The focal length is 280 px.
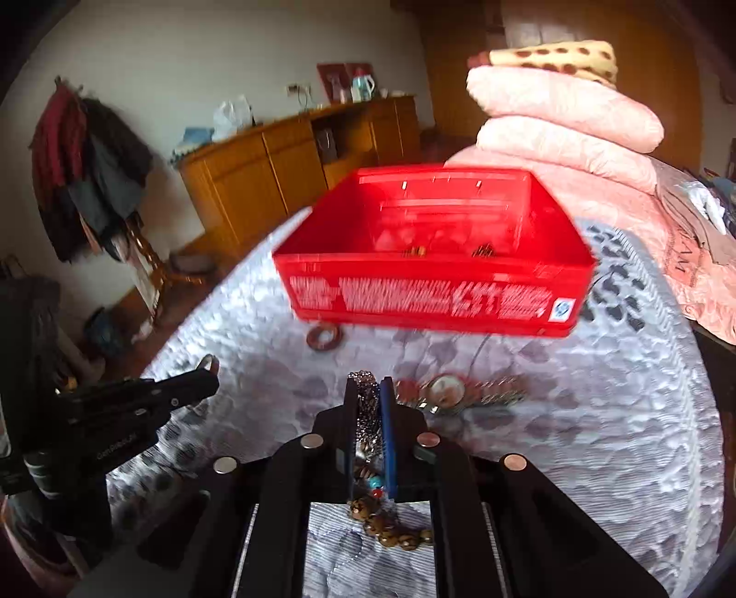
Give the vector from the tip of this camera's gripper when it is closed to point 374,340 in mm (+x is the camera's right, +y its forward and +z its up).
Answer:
(4, 98, 15)

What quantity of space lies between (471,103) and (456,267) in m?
4.055

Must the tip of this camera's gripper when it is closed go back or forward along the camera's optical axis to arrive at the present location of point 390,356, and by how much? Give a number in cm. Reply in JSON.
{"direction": "forward", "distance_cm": 8.4}

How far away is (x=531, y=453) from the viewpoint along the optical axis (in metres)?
0.135

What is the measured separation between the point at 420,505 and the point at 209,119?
2184 mm

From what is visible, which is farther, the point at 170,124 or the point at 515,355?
the point at 170,124

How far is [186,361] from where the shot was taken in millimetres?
246

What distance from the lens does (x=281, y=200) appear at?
5.233 ft

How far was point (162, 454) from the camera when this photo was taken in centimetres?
16.8

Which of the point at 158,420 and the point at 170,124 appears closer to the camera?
the point at 158,420

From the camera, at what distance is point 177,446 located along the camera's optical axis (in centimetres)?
17.4

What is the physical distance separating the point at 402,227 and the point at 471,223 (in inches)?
3.67

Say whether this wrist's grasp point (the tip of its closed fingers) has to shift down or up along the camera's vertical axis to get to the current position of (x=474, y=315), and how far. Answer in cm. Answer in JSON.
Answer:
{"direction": "up", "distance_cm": 3.5}

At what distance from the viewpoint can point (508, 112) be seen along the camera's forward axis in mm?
646

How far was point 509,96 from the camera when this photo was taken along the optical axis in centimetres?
58.7

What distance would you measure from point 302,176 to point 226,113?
2.195 feet

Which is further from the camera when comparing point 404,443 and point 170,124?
point 170,124

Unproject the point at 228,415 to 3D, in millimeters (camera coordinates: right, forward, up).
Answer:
(-110, 194, -80)

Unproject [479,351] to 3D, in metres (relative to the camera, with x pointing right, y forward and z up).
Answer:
(0.083, 0.199, -0.028)

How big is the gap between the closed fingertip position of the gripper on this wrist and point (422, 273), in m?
0.091

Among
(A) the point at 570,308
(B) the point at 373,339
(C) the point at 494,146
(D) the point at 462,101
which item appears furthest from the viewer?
(D) the point at 462,101

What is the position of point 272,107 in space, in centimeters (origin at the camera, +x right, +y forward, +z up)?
(-74.4, 167.2, 159.6)

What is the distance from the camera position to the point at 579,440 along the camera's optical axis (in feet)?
0.422

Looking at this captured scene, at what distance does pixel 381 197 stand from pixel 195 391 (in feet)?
1.112

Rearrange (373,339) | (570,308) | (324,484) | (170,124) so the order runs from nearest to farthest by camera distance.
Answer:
(324,484)
(570,308)
(373,339)
(170,124)

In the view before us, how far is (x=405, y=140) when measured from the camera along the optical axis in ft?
7.723

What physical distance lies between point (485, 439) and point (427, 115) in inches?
166.82
